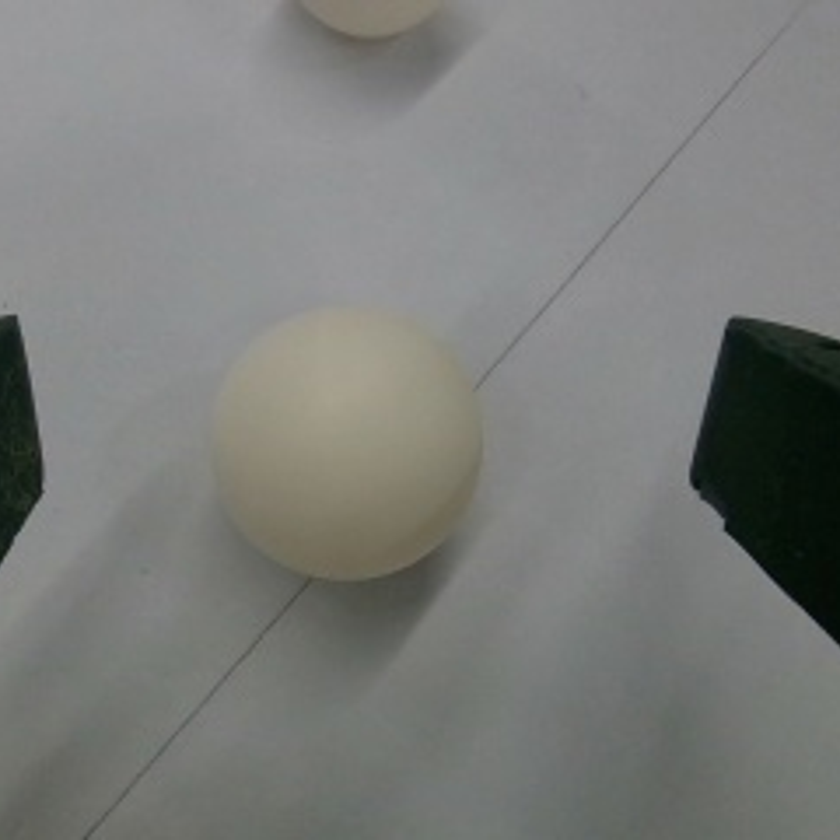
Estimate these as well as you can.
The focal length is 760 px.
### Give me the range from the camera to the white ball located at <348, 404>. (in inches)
The camera is 3.8 in from the white ball located at <348, 404>.

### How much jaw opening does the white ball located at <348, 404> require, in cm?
That'd be about 3.7 cm.

